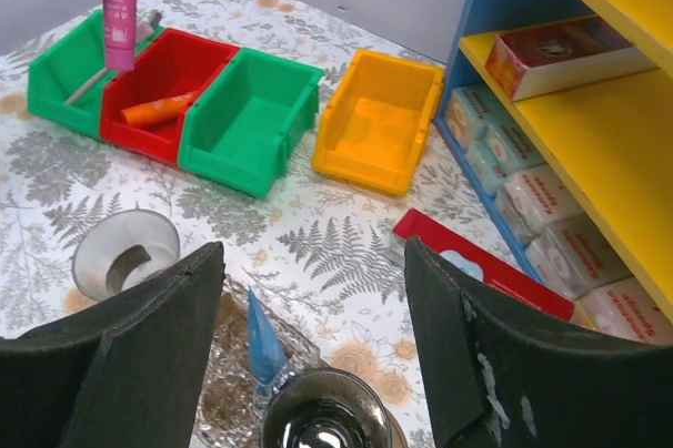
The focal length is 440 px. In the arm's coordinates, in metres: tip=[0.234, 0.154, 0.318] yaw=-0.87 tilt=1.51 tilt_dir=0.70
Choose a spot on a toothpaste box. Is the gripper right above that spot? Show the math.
Toothpaste box: at (543, 59)
Spot straight below the gripper: (318, 379)
Error right in the image ≈ 0.213 m
Error up in the image ≈ 0.274 m
Image right, in the arm's axes = (cos(yaw), sin(yaw)) = (cos(-0.87), sin(-0.87)) = (0.645, -0.764)
Image up, in the arm's axes = (-sin(yaw), cos(yaw)) = (0.764, 0.645)
Move = error right × image right + error up × image up = 0.213 × (0.645, -0.764) + 0.274 × (0.764, 0.645) = (0.347, 0.014) m
Target = tip + move = (0.234, 0.154) + (0.347, 0.014) = (0.581, 0.168) m
Length of the move = √(0.347² + 0.014²) = 0.347 m
Lined up (within 0.02 m)? 0.347 ≥ 0.02, so no
